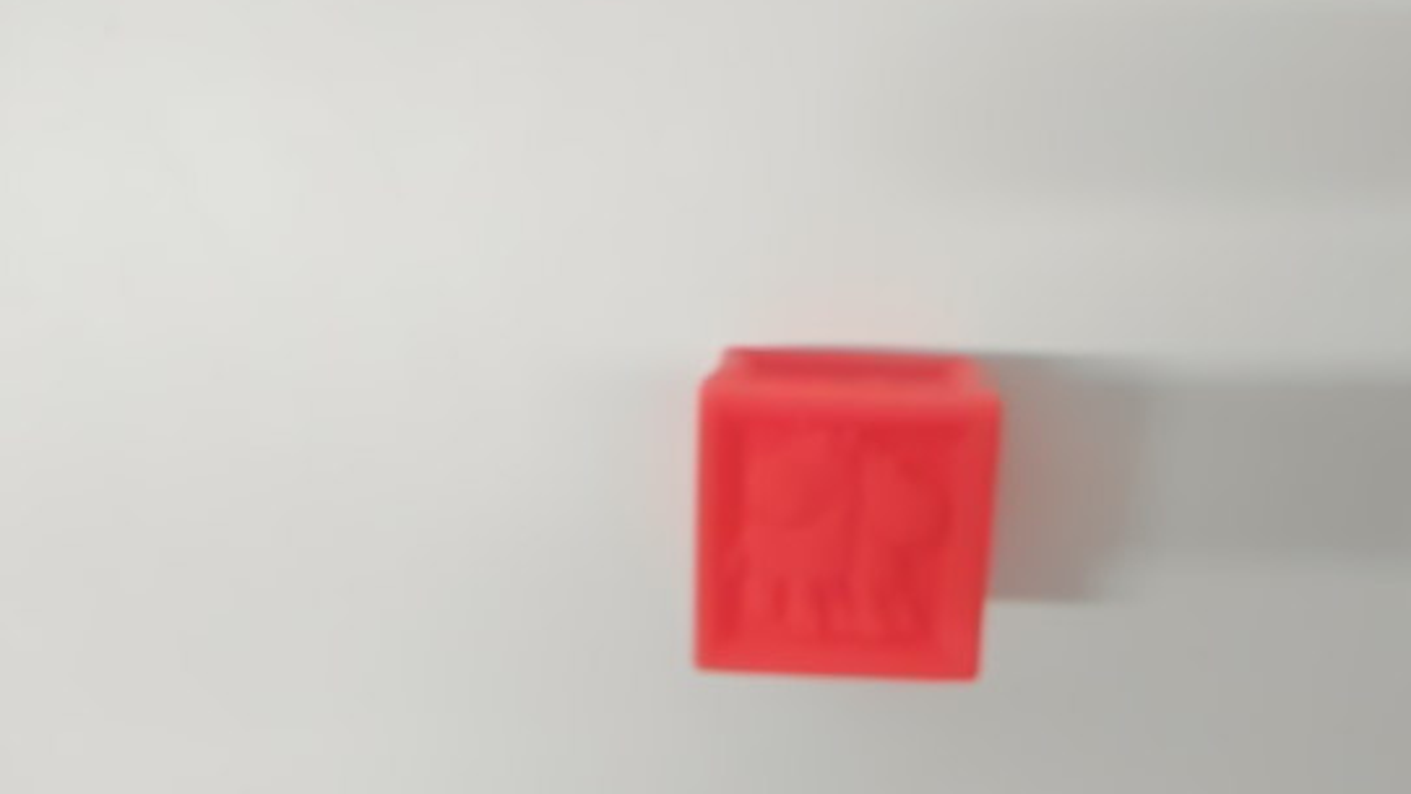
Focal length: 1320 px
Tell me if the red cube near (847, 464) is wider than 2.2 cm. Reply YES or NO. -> YES
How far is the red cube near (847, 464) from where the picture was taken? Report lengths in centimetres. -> The estimated depth of the red cube near (847, 464) from the camera is 23.2 cm.
